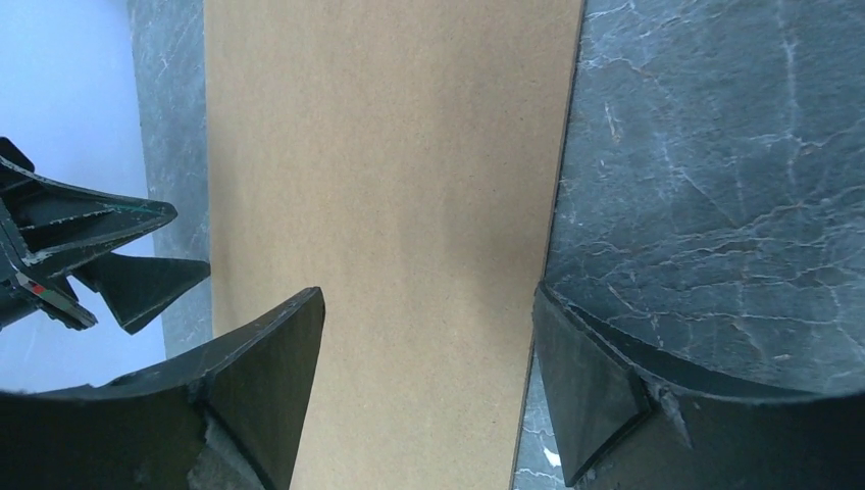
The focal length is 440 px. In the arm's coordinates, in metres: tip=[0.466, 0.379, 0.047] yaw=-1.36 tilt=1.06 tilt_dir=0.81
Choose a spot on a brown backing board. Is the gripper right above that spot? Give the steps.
Brown backing board: at (389, 102)
Spot straight below the gripper: (482, 285)
Error right in the picture ≈ -0.051 m
Error up in the picture ≈ 0.077 m
Picture right, in the arm's axes = (cos(yaw), sin(yaw)) = (cos(-1.36), sin(-1.36)) = (0.209, -0.978)
Picture up, in the arm's axes = (-sin(yaw), cos(yaw)) = (0.978, 0.209)
Move = error right * picture right + error up * picture up = -0.051 * (0.209, -0.978) + 0.077 * (0.978, 0.209) = (0.065, 0.066) m
New position = tip + move = (0.466, 0.379) + (0.065, 0.066) = (0.531, 0.445) m
Distance to move = sqrt(0.065^2 + 0.066^2) = 0.093 m
Lined up (within 0.02 m)? 0.093 >= 0.02, so no
